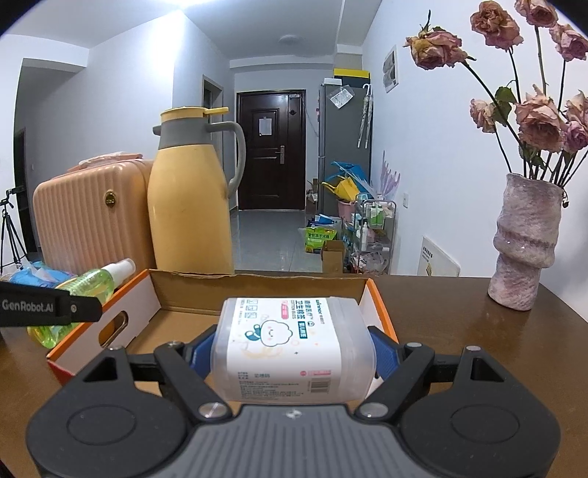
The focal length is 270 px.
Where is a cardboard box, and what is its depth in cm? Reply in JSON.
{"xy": [333, 249], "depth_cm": 213.4}
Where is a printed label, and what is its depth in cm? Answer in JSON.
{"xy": [284, 352], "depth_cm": 11.5}
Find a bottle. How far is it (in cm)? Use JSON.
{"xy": [99, 282], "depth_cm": 18.0}
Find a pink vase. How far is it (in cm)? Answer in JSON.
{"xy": [525, 239], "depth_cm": 33.8}
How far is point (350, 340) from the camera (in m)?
0.122
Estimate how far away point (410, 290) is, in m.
0.475
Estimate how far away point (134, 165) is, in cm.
38.3
